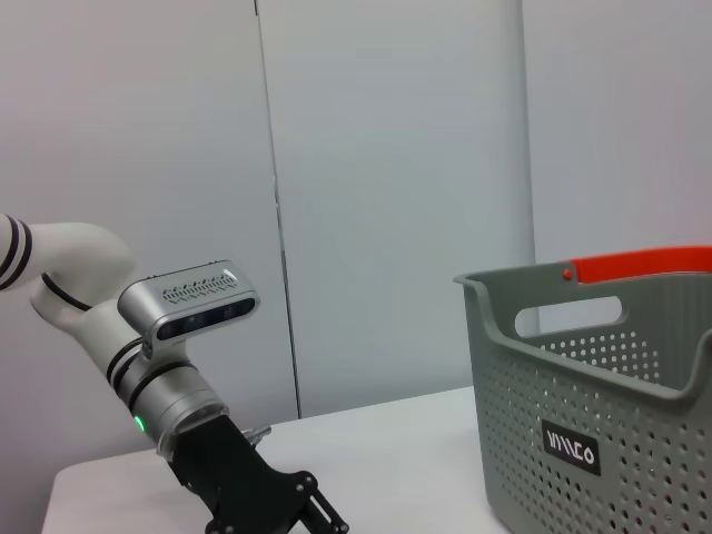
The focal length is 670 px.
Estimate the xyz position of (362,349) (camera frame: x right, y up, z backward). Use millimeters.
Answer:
(0, -112, -932)

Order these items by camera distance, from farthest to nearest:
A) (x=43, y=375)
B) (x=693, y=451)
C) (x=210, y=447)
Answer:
(x=43, y=375), (x=210, y=447), (x=693, y=451)

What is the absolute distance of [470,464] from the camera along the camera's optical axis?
669mm

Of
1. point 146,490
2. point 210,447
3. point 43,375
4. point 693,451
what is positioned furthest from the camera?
point 43,375

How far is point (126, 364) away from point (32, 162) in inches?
15.09

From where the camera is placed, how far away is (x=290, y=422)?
83.5 centimetres

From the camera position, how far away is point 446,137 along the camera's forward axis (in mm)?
915

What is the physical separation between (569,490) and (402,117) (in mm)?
588

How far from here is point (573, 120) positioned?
834 mm

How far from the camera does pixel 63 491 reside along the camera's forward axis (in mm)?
694

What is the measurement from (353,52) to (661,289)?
1.571ft

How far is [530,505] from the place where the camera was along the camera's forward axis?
47.8 centimetres

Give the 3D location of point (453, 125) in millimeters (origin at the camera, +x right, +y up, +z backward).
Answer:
(123, 195, -915)

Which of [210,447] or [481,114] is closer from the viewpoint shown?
[210,447]

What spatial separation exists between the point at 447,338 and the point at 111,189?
1.600ft

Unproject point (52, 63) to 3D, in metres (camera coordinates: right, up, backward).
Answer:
(-0.358, 0.237, -0.786)

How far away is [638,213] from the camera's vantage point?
2.460 feet

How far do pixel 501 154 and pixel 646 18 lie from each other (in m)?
0.272

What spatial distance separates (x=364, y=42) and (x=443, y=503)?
1.880ft

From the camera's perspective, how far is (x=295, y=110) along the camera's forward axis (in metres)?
0.862

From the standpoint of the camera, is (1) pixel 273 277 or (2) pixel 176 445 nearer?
(2) pixel 176 445

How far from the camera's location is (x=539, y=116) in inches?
35.30
